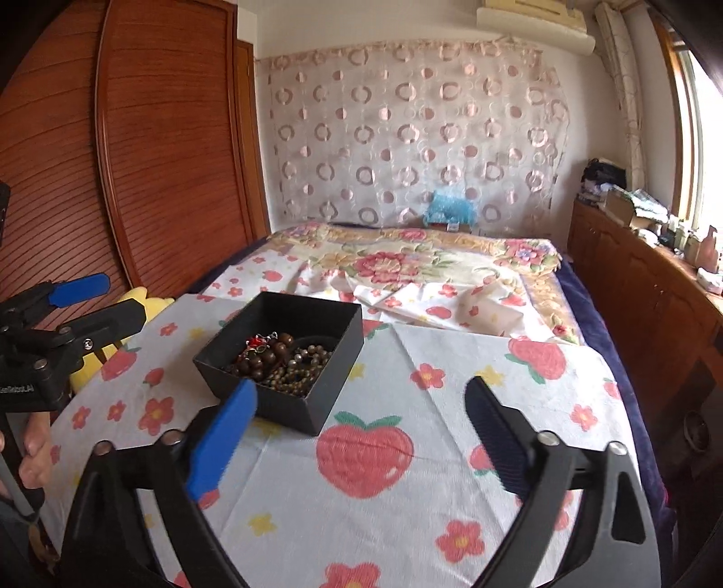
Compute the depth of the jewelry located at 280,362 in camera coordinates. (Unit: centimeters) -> Roughly 26.6 cm.
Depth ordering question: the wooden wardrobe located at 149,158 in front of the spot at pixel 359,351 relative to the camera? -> no
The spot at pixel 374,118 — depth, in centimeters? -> About 166.6 cm.
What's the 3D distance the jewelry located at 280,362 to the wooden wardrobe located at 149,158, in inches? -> ~37.8 in
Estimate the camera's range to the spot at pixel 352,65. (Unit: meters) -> It's roughly 1.459 m from the lens.
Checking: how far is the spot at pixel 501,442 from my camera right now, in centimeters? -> Somewhere near 7.1 cm.
